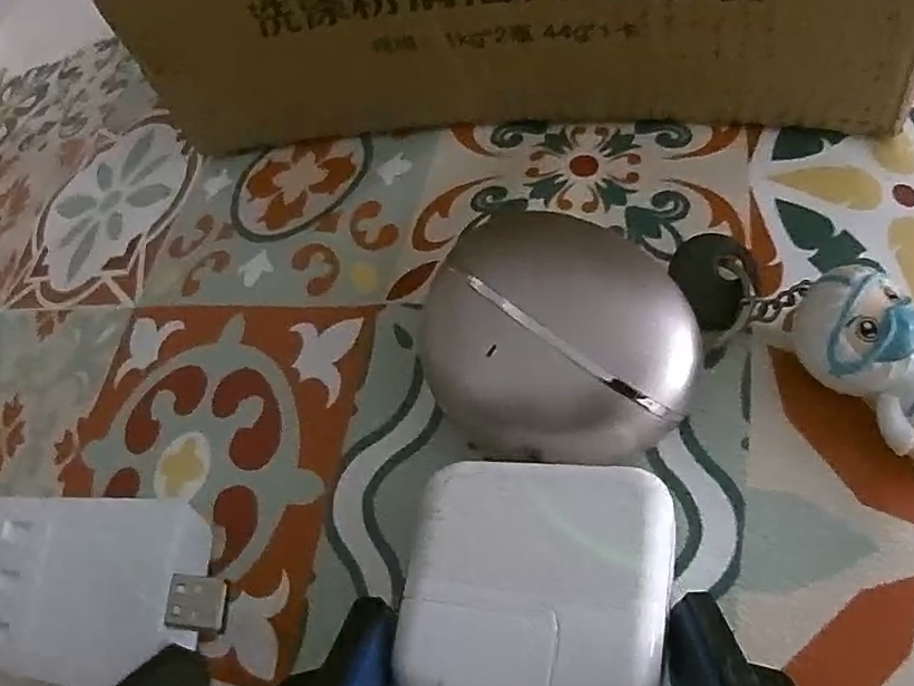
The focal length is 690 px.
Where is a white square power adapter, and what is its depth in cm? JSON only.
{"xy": [542, 571], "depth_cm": 10.8}
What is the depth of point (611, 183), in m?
0.177
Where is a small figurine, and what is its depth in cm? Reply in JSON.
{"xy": [864, 339], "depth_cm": 12.2}
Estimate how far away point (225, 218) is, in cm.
20.1
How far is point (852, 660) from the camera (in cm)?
12.1
